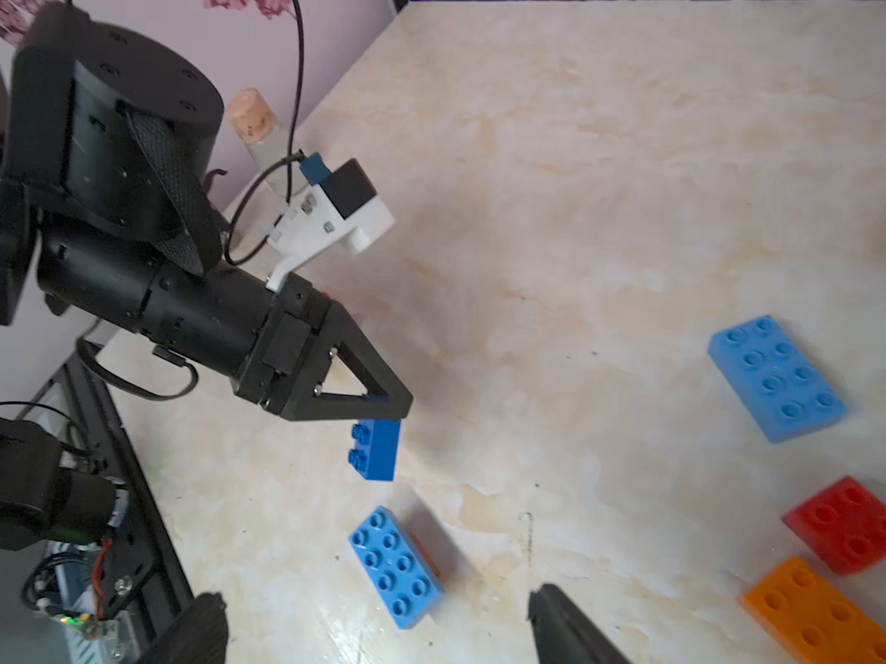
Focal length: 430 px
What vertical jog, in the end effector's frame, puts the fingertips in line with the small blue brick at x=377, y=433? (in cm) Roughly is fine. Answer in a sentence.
The up/down move of the end effector in its own frame that lines it up with the small blue brick at x=377, y=433 is 7 centimetres down.
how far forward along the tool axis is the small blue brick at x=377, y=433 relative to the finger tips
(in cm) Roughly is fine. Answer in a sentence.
The gripper's remaining advance to be level with the small blue brick at x=377, y=433 is 17 centimetres.
